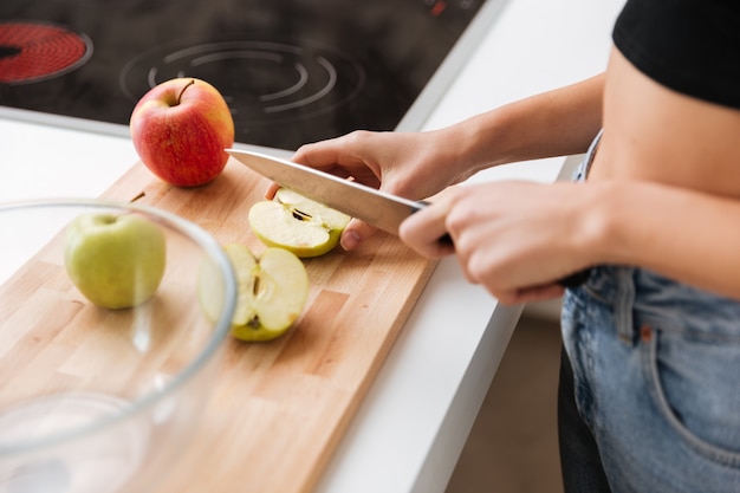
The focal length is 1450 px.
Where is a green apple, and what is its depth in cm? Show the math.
Position in the image: (258, 291)
Edges: (199, 293), (307, 290)
Size in pixels = √((307 − 199)² + (293 − 290)²) = 108 px
Physical size ≈ 7.4 cm
Depth = focal length × physical size ÷ size in pixels = 1450 × 7.4 ÷ 108 = 99.4 cm
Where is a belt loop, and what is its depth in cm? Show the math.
Position in the image: (625, 304)
Edges: (625, 267), (625, 342)
Size in pixels = 342 − 267 = 75 px
Physical size ≈ 4.7 cm
Depth = focal length × physical size ÷ size in pixels = 1450 × 4.7 ÷ 75 = 90.9 cm
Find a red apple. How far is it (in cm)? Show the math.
Position in the image: (182, 131)
Edges: (168, 80), (198, 185)
Size in pixels = √((198 − 168)² + (185 − 80)²) = 109 px
Physical size ≈ 8.3 cm
Depth = focal length × physical size ÷ size in pixels = 1450 × 8.3 ÷ 109 = 110.4 cm
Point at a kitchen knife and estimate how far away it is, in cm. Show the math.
Position in the image: (346, 195)
Edges: (226, 149), (584, 280)
Size in pixels = √((584 − 226)² + (280 − 149)²) = 381 px
Physical size ≈ 26.9 cm
Depth = focal length × physical size ÷ size in pixels = 1450 × 26.9 ÷ 381 = 102.4 cm
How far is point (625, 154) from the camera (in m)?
0.919
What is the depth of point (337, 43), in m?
1.403
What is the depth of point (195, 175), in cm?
112.2
